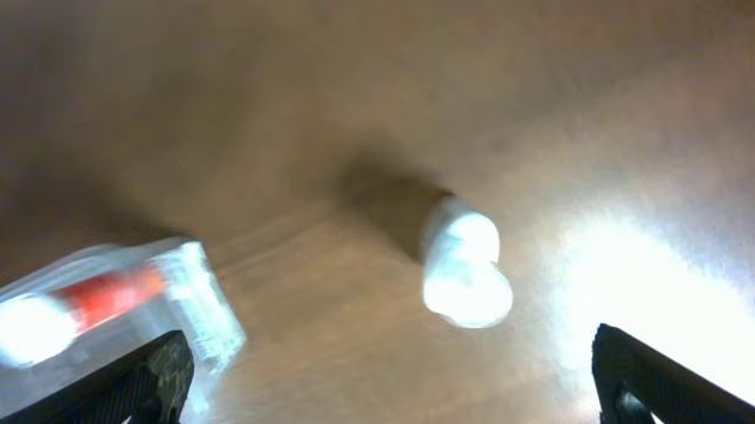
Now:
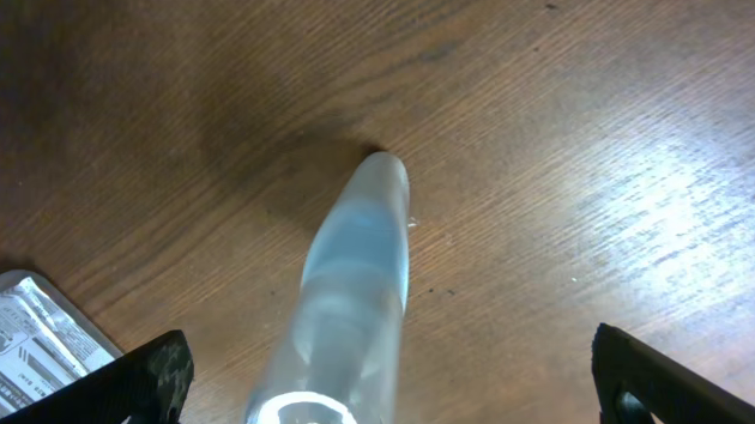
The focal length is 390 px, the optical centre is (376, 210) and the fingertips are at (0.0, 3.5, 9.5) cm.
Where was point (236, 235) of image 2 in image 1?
[342, 237]
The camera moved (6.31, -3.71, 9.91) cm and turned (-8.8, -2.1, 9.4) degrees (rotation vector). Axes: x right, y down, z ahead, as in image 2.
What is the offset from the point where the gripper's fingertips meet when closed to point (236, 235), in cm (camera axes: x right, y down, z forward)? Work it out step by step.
In image 1: (342, 237)
Lens distortion: small
Corrected for the turn = (342, 237) rotated by (8.8, 2.1, -9.4) degrees = (356, 181)
Parallax in x = 356 - 236 = 120 px
Pixels from centre = 356 - 376 = -20 px
Depth = (focal length * move right - pixels from centre * move ahead) / parallax = (390 * 6.31 - (-20) * 9.91) / 120 = (2460.9 - (-198.2)) / 120 = 2659.1 / 120 = 22.2 cm
Right of the camera = (x - centre x) * depth / focal length = (236 - 376) * 22.2 / 390 = -8.0 cm
Down from the camera = (y - centre y) * depth / focal length = (235 - 210) * 22.2 / 390 = 1.4 cm
From the fingertips = (right, down, depth) - fingertips = (-8.0, 1.4, 22.2) - (0.0, 3.5, 9.5) = (-8.0, -2.1, 12.7) cm
Would the fingertips close on that exact spot? no
